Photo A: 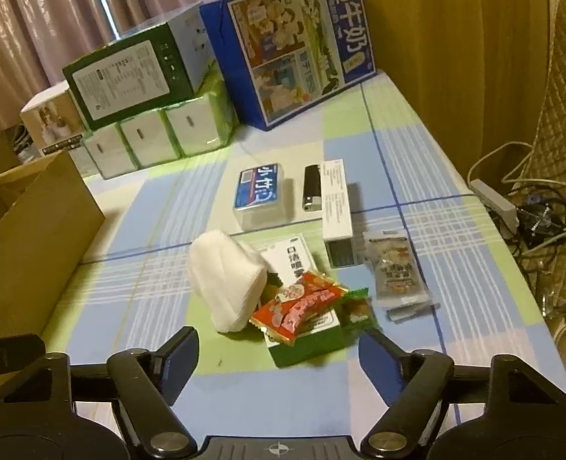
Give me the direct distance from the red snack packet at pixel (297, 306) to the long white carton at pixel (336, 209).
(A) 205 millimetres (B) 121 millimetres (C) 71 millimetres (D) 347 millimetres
(B)

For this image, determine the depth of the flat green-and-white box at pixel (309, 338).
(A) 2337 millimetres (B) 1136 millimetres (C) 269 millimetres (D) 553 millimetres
(C)

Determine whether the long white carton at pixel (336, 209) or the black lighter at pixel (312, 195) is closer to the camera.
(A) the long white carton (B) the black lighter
(A)

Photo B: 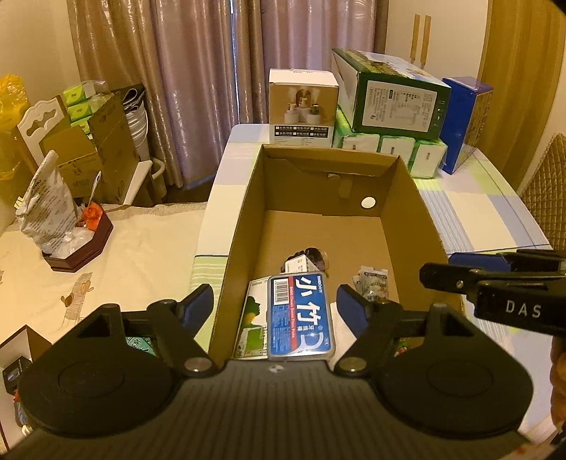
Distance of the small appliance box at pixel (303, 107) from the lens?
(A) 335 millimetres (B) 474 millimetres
(B)

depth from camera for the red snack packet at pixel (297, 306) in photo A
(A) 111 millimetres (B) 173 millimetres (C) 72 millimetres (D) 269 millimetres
(D)

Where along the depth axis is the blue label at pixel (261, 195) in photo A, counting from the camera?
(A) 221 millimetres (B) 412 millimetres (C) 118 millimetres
(B)

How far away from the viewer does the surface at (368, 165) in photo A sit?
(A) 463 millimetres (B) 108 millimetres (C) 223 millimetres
(A)

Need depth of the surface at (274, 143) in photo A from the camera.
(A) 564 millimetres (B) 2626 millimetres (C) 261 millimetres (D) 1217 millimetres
(A)

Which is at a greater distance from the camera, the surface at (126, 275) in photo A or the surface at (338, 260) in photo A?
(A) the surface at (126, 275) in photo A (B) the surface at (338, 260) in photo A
(A)

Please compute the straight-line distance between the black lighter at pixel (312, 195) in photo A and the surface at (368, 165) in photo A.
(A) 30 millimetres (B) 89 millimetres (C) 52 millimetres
(B)

